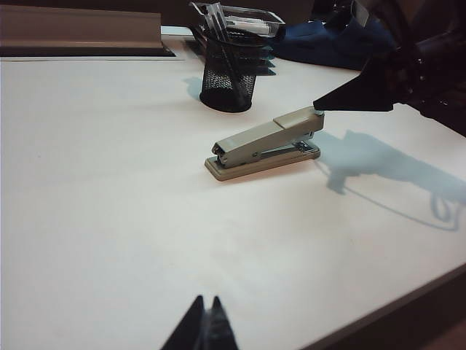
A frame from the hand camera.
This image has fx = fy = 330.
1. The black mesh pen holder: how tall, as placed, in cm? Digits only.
9.4
